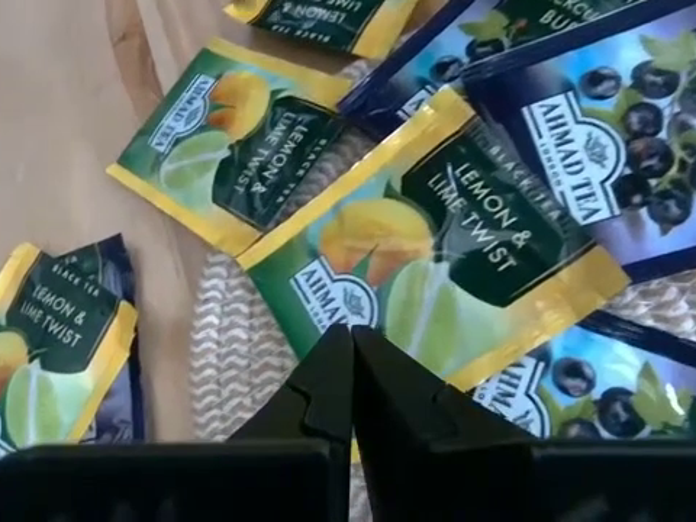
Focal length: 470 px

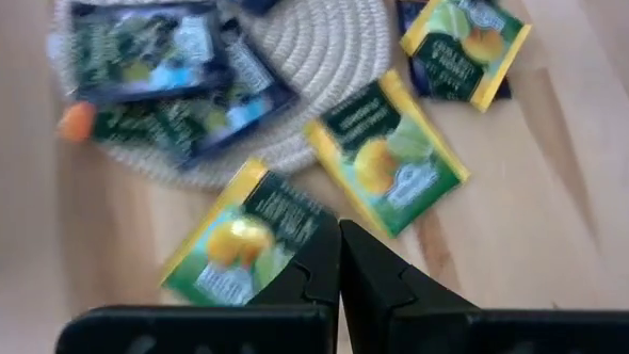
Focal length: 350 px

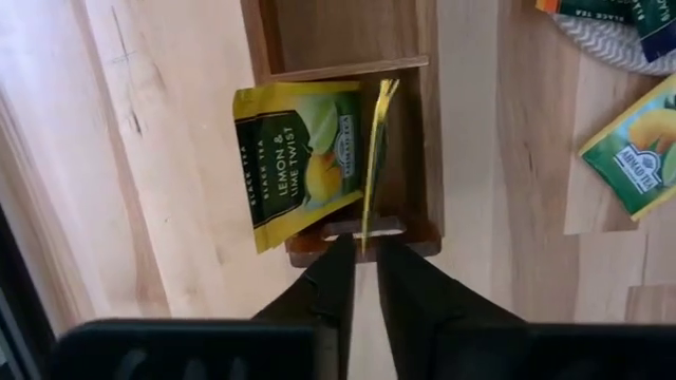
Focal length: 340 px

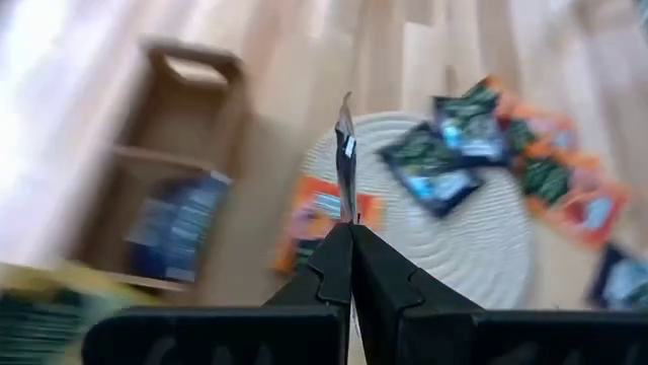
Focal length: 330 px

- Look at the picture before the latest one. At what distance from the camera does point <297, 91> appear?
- Roughly 13.5 centimeters.
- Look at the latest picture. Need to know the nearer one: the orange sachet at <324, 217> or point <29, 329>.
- Point <29, 329>.
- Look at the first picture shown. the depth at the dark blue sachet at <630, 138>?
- Roughly 11.3 centimeters.
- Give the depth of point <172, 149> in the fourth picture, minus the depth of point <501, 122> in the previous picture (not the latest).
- 6.1 centimeters.
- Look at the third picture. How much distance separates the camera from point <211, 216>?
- Roughly 22.1 centimeters.
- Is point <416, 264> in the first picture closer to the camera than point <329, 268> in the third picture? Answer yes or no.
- No.
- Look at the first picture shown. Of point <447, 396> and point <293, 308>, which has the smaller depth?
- Point <447, 396>.
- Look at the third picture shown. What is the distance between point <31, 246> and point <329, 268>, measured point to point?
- Roughly 26.3 centimeters.
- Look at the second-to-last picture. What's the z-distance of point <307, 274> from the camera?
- Roughly 7.5 centimeters.
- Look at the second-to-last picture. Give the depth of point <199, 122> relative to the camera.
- Roughly 20.4 centimeters.
